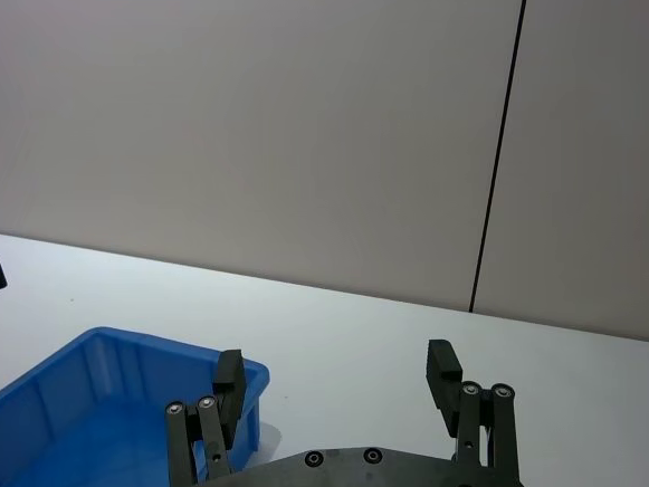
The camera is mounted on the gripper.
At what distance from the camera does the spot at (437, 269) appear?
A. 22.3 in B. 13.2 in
A. 22.3 in
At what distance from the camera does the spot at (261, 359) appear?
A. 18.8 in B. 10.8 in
A. 18.8 in
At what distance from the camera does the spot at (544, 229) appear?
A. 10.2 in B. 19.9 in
B. 19.9 in
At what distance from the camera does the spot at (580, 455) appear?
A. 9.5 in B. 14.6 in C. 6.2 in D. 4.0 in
B. 14.6 in
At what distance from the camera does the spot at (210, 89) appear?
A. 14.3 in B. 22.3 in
B. 22.3 in
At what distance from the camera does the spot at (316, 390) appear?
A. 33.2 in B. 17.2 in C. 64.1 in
B. 17.2 in
